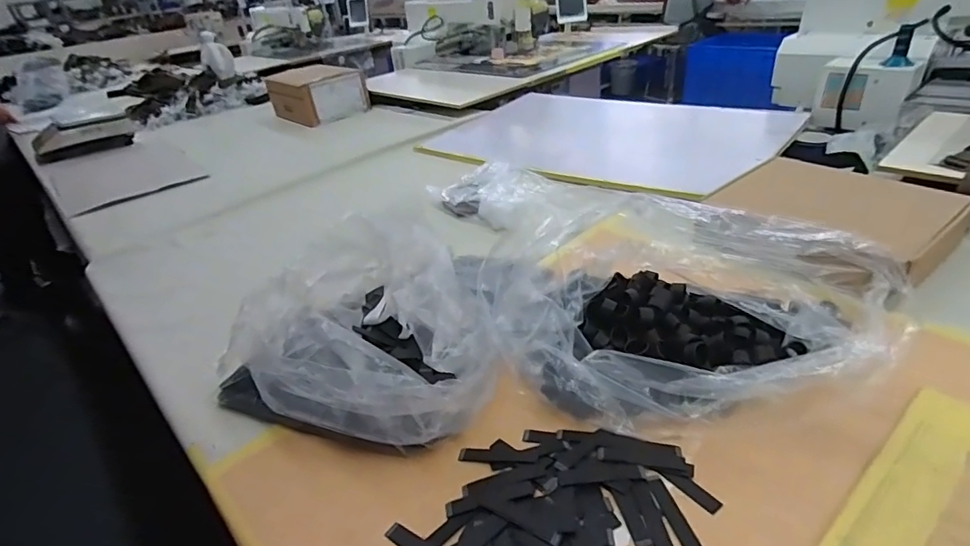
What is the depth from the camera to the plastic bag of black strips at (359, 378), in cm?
69.7
